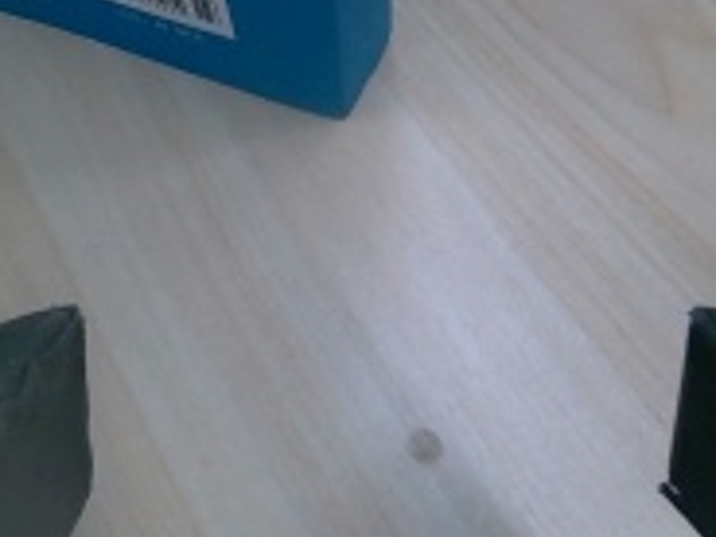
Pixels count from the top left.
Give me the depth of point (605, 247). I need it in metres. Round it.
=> 0.18
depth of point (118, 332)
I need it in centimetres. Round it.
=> 17
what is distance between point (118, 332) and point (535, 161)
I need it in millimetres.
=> 95
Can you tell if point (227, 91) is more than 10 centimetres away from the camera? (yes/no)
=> yes
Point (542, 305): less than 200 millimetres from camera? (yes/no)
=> yes
